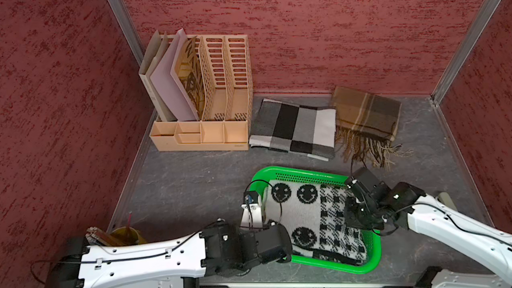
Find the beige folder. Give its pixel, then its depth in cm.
(163, 114), 99.3 cm
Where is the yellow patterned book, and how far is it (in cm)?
(188, 73), 101.1 cm
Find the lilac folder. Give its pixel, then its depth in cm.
(175, 99), 100.4 cm
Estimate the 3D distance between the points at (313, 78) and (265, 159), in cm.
40.5
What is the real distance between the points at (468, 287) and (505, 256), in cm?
16.9
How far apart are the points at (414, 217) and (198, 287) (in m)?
0.507
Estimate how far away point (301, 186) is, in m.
0.893
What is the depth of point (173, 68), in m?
0.895
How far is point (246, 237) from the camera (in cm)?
55.5
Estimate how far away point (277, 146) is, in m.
1.038
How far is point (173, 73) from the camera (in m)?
0.888
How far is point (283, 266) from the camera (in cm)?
80.9
